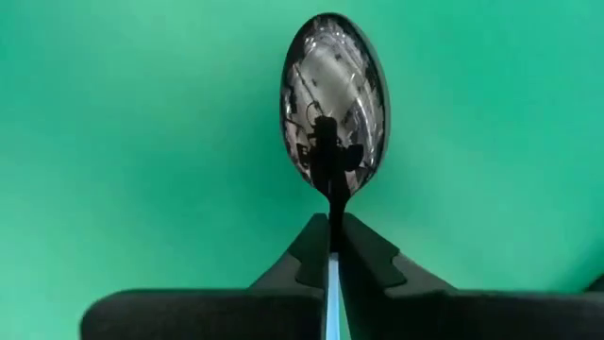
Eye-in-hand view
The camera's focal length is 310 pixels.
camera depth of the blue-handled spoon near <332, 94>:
9.8 cm
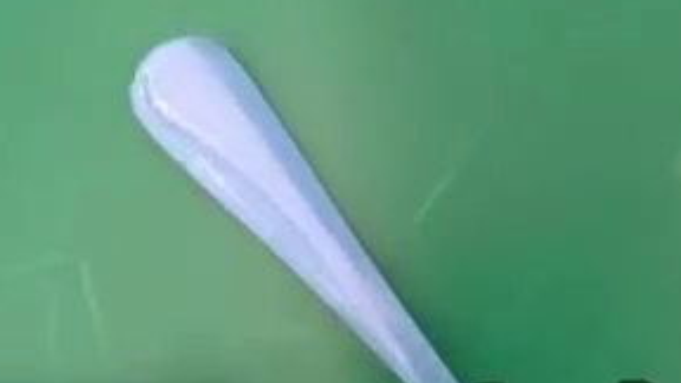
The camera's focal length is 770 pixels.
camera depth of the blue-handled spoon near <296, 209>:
14.0 cm
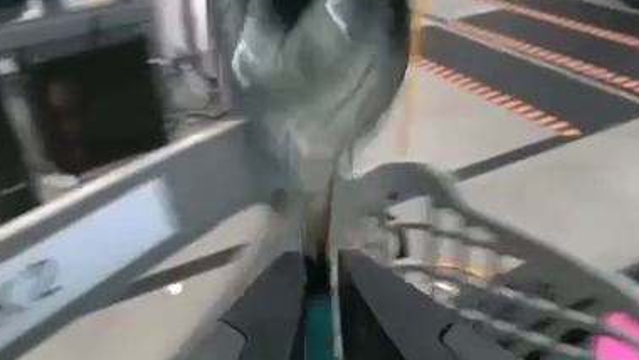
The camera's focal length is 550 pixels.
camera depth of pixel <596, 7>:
343.1 cm
